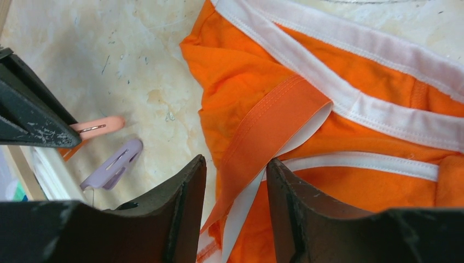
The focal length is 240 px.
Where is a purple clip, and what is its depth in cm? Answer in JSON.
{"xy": [103, 178], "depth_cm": 21.3}
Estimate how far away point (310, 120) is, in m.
0.14
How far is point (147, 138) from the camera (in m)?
0.24
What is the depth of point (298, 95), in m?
0.14
